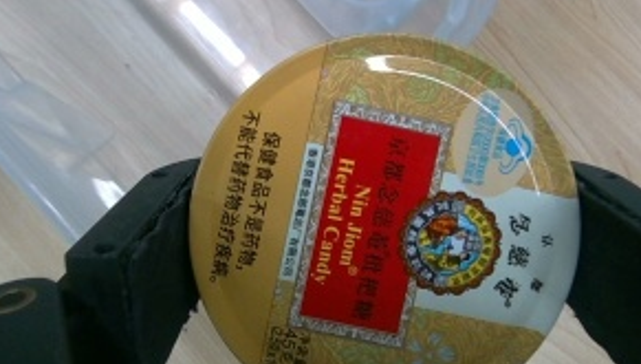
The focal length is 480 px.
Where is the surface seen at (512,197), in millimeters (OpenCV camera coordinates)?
(32, 3, 78)

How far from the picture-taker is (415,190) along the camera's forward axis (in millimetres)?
79

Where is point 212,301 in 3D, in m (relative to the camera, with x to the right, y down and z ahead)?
(-0.018, 0.020, 0.083)

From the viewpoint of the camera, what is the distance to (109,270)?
6.5 cm

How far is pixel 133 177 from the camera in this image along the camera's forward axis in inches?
10.26

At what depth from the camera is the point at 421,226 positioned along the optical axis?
79 millimetres

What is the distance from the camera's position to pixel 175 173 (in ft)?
0.296

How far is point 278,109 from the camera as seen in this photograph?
7.9 centimetres

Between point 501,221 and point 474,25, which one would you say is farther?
point 474,25

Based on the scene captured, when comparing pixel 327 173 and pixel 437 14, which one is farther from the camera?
pixel 437 14

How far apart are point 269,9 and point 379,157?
223 mm

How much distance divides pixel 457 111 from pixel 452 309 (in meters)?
0.033

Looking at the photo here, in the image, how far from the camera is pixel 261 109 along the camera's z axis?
0.261 feet

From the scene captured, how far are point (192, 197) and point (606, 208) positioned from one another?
0.069 m

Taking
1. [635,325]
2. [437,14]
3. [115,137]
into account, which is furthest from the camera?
[437,14]

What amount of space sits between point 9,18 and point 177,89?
3.93 inches

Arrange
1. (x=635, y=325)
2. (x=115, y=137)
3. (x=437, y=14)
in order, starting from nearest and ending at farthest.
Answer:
(x=635, y=325) → (x=115, y=137) → (x=437, y=14)

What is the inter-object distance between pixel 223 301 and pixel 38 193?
0.720ft

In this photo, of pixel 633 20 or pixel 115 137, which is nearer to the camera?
pixel 115 137

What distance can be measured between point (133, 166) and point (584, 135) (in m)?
0.264

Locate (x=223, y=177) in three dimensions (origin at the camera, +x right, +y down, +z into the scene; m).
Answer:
(-0.016, -0.001, 0.081)

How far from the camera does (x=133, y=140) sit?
0.263 m

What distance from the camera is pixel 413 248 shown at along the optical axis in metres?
0.080
